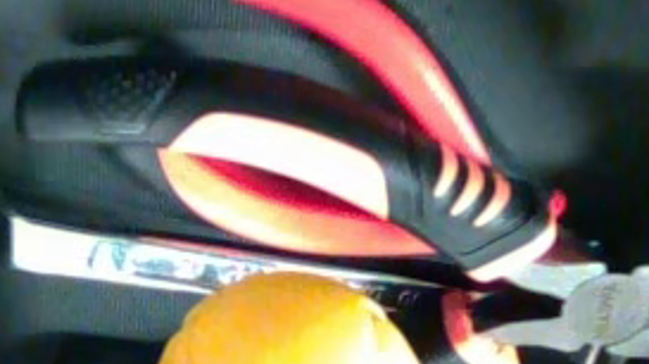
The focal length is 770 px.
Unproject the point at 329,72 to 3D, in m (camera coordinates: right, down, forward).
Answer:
(0.001, -0.020, 0.144)

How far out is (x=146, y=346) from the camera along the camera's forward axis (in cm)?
16.1

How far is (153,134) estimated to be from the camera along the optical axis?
11.8 cm

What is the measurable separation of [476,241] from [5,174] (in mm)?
88

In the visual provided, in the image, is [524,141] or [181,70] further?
[524,141]

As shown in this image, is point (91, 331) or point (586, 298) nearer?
point (586, 298)

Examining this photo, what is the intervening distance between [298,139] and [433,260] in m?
0.043

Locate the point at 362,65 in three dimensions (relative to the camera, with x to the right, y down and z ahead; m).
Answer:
(0.007, -0.021, 0.143)

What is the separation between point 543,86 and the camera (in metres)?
0.149

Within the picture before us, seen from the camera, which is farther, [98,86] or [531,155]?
[531,155]

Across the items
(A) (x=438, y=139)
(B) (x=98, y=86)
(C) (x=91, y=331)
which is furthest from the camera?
(C) (x=91, y=331)

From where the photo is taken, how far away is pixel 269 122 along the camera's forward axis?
0.383 ft

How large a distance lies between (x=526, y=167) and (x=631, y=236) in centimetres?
2.9

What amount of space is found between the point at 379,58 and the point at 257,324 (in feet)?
0.224

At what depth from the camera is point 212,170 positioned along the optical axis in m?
0.136

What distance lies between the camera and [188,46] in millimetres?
140

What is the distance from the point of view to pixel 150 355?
6.27 inches

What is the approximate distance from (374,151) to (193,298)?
59 mm

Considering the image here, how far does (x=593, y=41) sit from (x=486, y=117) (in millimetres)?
24

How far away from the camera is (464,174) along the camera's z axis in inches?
4.89

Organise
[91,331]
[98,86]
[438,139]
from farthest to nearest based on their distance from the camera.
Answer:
[91,331]
[438,139]
[98,86]

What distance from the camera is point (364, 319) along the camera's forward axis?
7.9cm

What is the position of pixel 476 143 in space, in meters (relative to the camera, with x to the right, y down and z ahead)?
(0.028, -0.007, 0.141)
